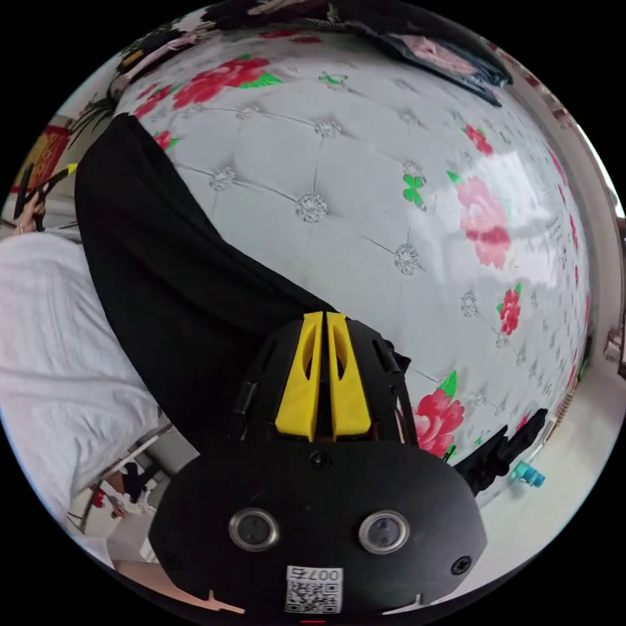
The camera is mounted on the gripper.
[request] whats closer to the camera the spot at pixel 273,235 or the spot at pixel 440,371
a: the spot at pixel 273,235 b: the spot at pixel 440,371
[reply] a
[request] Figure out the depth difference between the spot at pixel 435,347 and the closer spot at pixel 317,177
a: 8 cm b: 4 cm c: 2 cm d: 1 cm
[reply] b
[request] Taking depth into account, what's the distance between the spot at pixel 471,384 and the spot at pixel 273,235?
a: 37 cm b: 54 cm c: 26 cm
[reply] a
